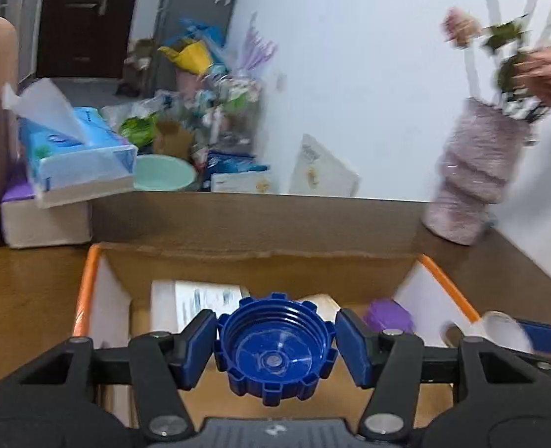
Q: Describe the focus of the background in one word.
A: Blurry
Q: What's the depth of the cardboard box seen at 259,254 in this frame in centimetres? A rough figure will do.
A: approximately 31 cm
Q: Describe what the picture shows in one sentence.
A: A black gripper holds a round blue object with a notched rim in front of an orange-edged bin on a brown table, with a tissue box, a vase of flowers and other items behind it.
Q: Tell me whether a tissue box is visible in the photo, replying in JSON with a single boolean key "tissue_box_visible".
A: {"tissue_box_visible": true}
Q: Work out how far the blue cap seen at 274,349 is from the camera's viewpoint. Give it in centimetres. A rough figure will do.
A: approximately 14 cm
